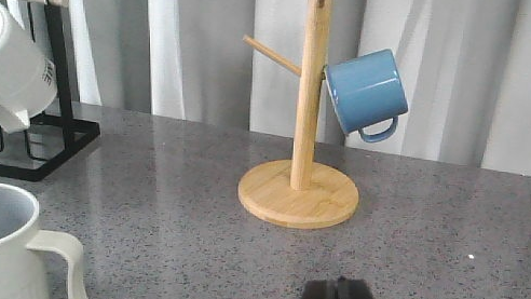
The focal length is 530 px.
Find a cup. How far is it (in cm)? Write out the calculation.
Pixel: (365, 84)
Opposite edges: (335, 109), (403, 89)
Apparent size = √((403 - 335)² + (109 - 89)²) = 71 px
Real size ≈ 6.8 cm
Distance = focal length · real size / apparent size = 530 · 6.8 / 71 = 50.8 cm
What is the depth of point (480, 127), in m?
0.688
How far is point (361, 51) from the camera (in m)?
0.660
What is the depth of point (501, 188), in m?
0.652
